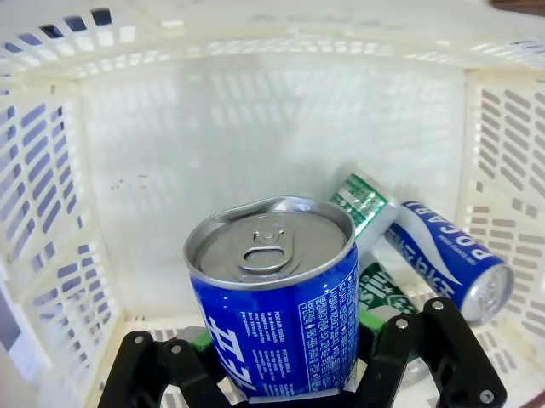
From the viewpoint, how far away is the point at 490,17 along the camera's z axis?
7.7 cm

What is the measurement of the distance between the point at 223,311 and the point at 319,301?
0.091ft

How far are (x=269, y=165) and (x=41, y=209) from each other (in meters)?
0.180

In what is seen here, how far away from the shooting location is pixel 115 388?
0.077m

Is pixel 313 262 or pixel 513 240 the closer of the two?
pixel 313 262

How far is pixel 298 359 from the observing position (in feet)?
0.285

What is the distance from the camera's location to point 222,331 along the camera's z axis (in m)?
0.089

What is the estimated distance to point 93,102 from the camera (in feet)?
0.718

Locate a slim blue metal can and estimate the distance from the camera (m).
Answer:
[277, 319], 0.082 m

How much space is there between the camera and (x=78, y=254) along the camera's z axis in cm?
21.3

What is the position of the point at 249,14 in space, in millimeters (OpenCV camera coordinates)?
(-10, -81, 110)

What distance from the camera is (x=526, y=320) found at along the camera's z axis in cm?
19.0

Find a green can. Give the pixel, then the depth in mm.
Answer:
(366, 204), 228 mm

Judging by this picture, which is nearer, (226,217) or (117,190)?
(226,217)

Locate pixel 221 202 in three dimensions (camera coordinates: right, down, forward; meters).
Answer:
(-0.044, -0.005, 0.262)

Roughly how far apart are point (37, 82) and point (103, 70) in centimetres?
6.0

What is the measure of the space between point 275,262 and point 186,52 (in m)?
0.175

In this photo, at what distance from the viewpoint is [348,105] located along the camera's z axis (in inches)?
9.70

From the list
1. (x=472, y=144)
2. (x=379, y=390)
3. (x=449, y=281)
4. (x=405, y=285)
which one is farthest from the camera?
(x=405, y=285)
